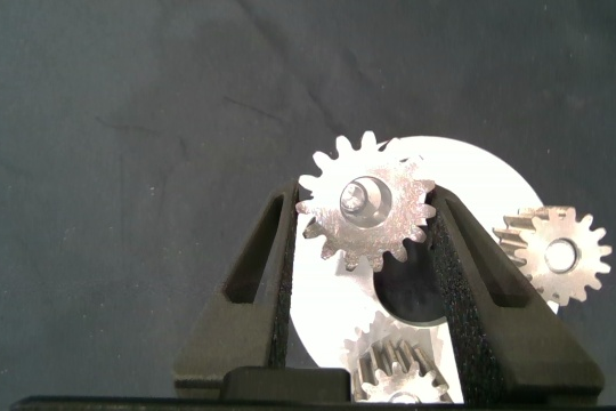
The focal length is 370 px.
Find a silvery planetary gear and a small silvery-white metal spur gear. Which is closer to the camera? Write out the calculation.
Silvery planetary gear: pixel (550, 243), depth ≈ 16.1 cm
Small silvery-white metal spur gear: pixel (367, 207), depth ≈ 10.8 cm
Depths: 10.8 < 16.1
Closer: small silvery-white metal spur gear
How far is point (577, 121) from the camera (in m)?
0.20
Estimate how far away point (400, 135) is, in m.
0.19
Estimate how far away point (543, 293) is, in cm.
16.0
